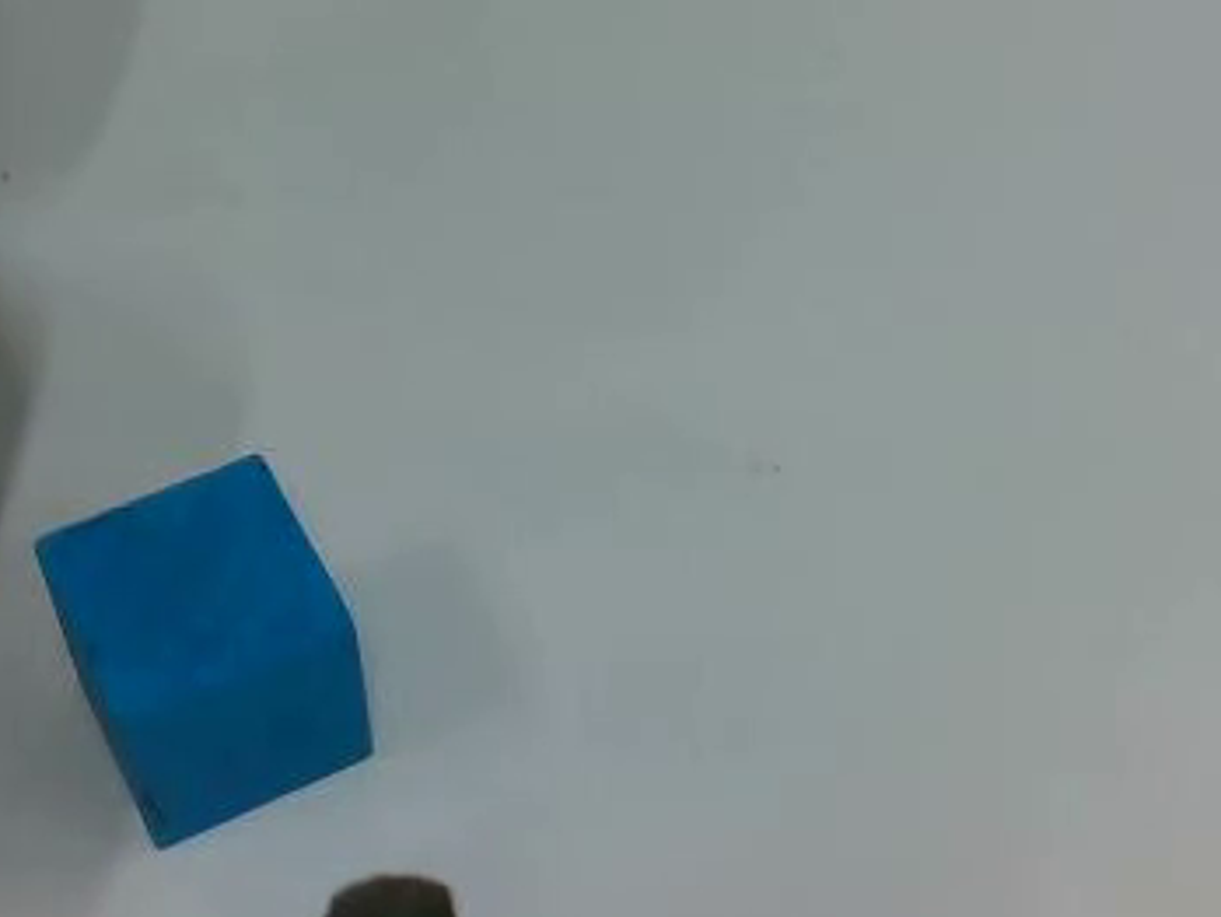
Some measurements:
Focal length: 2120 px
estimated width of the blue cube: 5.1 centimetres
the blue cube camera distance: 40.7 centimetres
